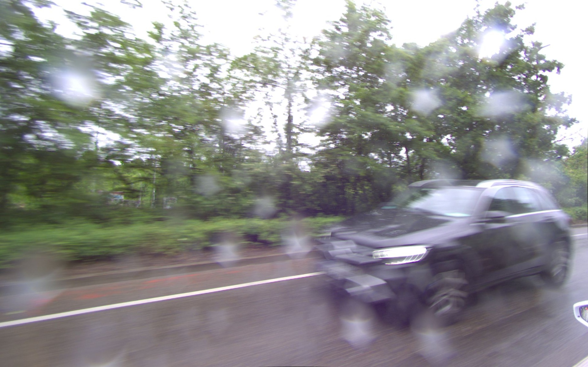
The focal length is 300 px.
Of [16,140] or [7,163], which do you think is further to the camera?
[7,163]

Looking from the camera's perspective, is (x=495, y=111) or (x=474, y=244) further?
(x=495, y=111)

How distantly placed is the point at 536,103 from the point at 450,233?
460 inches

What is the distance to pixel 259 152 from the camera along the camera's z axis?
792 cm

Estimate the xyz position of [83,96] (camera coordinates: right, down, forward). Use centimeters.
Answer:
(-425, -172, 604)

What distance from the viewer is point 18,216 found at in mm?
5877

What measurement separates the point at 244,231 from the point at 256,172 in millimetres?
1687

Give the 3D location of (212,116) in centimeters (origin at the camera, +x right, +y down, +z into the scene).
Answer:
(-225, -178, 806)

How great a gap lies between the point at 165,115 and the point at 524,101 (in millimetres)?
11645

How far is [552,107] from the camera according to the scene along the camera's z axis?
10957mm

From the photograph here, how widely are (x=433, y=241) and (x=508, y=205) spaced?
210cm

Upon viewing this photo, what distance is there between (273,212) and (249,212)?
64 centimetres

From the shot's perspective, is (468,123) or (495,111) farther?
(468,123)

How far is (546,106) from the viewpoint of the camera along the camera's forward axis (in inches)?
444

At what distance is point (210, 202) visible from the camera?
7.02 m

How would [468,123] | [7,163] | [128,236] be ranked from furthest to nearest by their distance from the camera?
1. [468,123]
2. [7,163]
3. [128,236]

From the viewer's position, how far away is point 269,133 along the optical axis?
405 inches

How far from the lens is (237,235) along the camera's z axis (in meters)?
6.41

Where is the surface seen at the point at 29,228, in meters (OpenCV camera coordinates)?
(-4.68, 0.73, 5.30)

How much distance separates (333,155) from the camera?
29.0 feet

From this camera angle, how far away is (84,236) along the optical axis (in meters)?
4.89

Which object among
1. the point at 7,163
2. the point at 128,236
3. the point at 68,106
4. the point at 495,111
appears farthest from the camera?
the point at 495,111

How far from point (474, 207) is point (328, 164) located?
366cm
